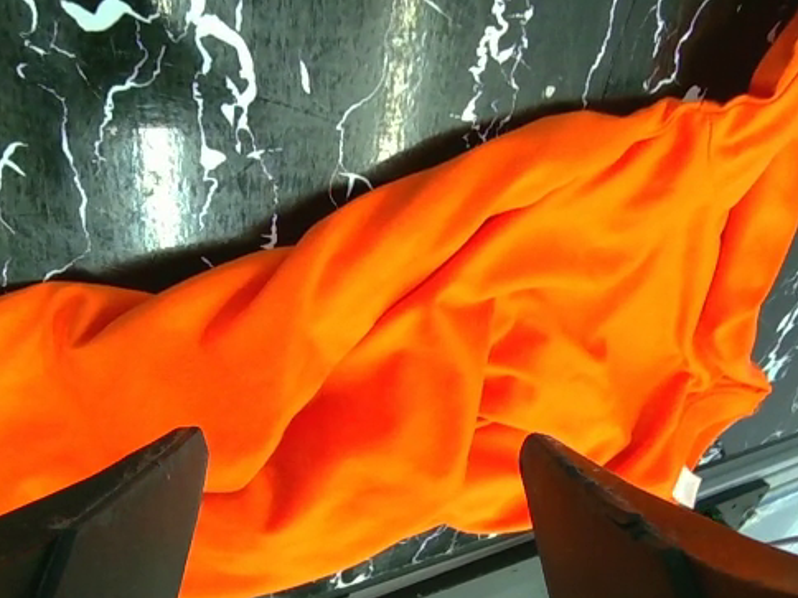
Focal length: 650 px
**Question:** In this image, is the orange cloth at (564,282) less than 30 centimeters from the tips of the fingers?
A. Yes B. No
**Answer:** A

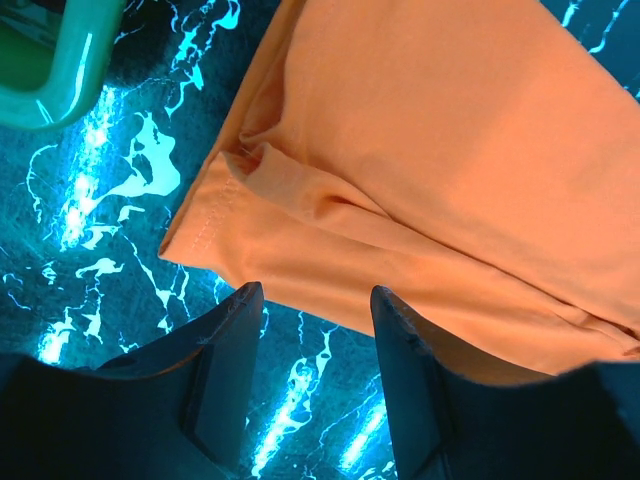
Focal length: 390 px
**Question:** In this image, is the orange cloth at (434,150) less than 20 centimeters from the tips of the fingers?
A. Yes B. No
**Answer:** A

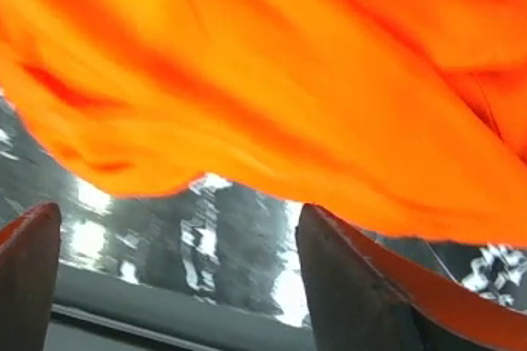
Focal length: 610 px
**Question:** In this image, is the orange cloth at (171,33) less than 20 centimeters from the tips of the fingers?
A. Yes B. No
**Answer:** A

